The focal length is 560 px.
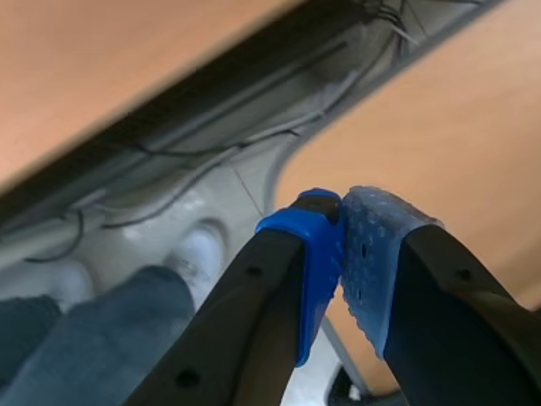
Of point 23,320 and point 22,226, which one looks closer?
point 22,226

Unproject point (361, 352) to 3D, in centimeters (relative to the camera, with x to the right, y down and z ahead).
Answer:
(6.3, 10.4, 38.7)

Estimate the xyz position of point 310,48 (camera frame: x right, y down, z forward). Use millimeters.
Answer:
(39, -151, 543)

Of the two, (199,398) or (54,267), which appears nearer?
(199,398)

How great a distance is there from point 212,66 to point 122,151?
13.1 cm

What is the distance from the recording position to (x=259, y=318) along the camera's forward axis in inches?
3.19

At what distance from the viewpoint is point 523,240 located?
361 mm

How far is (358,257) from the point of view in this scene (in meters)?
0.12

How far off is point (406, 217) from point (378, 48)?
99.7cm

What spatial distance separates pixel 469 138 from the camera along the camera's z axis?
35.6cm

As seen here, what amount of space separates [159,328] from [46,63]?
0.63 metres

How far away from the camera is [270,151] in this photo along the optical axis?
1.14 meters

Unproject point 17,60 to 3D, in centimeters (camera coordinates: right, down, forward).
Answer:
(-18.5, -10.5, 41.2)

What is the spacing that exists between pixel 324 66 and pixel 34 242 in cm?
59.8

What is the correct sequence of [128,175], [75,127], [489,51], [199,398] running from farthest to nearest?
[128,175] → [75,127] → [489,51] → [199,398]

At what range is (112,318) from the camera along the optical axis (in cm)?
89.5

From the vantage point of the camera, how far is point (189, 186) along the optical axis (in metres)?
1.18

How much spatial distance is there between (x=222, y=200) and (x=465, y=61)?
85.8cm

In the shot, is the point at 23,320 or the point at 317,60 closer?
the point at 317,60

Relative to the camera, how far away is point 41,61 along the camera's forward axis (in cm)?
41.0

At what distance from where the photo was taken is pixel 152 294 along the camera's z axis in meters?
1.00

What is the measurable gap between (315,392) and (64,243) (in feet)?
1.98

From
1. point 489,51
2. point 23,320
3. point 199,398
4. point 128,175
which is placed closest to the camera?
point 199,398
